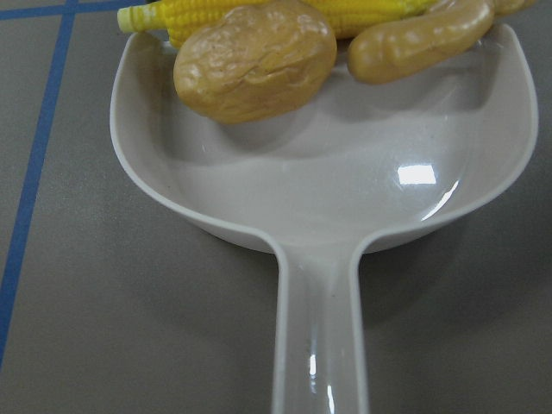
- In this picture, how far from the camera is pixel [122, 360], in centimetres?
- About 21.2 centimetres.
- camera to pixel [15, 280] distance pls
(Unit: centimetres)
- It's roughly 23.2 centimetres from the lens.
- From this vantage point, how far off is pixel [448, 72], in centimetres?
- 26.0 centimetres.
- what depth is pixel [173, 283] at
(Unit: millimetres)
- Pixel [173, 283] sits about 225 millimetres away.
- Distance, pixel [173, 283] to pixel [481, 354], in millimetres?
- I get 166 millimetres.
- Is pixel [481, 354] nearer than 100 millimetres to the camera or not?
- No.
